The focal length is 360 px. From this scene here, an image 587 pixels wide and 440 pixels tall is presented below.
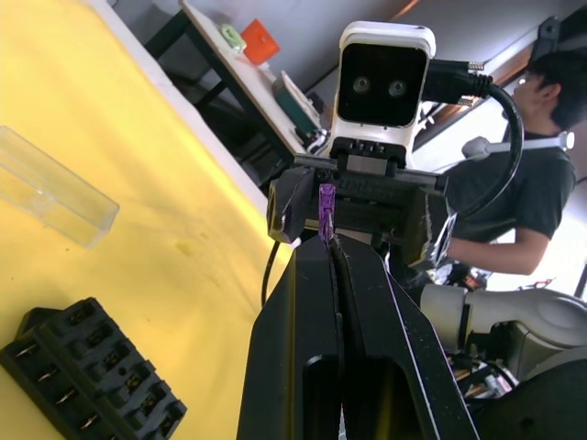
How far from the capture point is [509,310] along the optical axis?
34.5 centimetres

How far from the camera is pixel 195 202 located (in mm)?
429

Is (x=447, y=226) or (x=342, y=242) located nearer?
(x=342, y=242)

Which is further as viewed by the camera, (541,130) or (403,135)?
(541,130)

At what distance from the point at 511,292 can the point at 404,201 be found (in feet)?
0.824

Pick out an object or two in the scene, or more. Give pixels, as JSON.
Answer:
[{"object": "purple fuse", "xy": [326, 203]}]

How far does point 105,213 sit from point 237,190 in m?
0.306

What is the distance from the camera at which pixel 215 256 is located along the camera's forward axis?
389 mm

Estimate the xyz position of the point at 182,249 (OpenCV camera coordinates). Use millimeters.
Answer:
(-107, 28, 345)

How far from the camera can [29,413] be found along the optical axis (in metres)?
0.168

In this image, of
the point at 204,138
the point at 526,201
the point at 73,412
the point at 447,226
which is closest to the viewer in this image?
the point at 447,226

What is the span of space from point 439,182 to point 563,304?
242mm

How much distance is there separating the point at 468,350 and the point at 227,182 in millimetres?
392

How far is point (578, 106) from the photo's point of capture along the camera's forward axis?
3.178 ft

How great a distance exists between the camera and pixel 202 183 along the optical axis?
47.9 cm

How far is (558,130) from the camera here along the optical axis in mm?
1001

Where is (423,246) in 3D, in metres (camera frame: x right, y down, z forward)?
(0.049, 0.010, 0.137)

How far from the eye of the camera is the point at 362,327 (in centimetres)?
6.1
